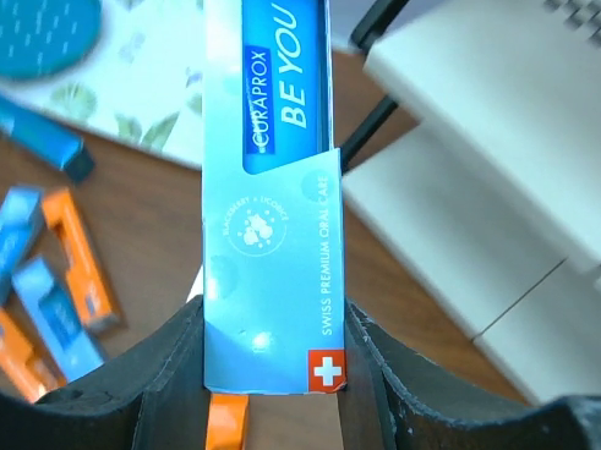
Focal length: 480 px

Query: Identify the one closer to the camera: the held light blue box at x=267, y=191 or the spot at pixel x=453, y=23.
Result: the held light blue box at x=267, y=191
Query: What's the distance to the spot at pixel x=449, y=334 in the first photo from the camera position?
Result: 527 millimeters
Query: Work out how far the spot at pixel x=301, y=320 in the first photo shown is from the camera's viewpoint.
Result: 121 millimeters
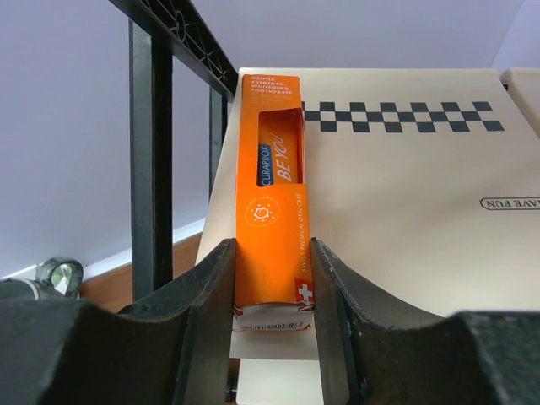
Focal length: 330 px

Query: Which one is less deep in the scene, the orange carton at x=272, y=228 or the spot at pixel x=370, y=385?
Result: the spot at pixel x=370, y=385
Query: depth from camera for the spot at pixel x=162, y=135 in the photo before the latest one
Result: 613 millimeters
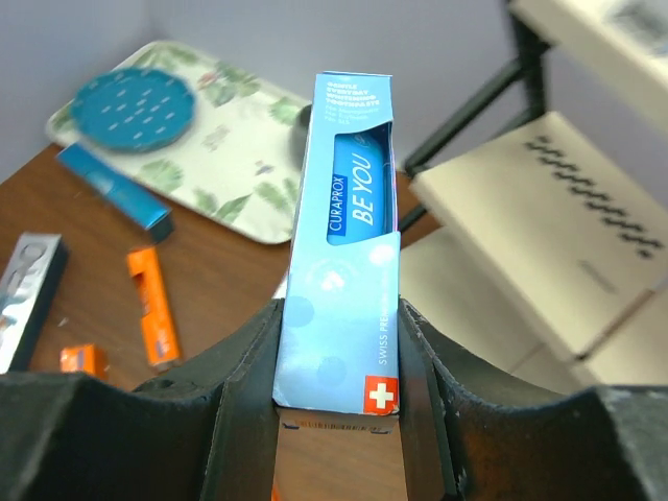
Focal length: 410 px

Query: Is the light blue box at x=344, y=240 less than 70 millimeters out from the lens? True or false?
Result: false
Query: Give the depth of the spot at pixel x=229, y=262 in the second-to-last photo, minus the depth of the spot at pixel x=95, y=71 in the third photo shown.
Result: -590 millimeters
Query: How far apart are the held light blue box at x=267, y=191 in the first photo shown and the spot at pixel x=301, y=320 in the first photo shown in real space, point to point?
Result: 34 millimeters
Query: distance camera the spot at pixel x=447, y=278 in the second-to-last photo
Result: 171 millimeters
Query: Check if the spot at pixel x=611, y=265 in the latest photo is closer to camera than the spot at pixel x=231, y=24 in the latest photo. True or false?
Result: true
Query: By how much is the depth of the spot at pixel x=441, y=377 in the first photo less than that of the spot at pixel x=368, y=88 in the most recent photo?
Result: 106 millimeters
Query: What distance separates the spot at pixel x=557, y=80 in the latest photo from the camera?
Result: 554 millimeters
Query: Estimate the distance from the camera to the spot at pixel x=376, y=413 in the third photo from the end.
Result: 76 millimeters
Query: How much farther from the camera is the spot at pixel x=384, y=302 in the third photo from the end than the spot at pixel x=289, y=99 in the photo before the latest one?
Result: 342 millimeters
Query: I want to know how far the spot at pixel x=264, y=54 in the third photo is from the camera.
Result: 732 millimeters
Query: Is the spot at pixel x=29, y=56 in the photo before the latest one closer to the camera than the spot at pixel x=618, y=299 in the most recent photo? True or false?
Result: true
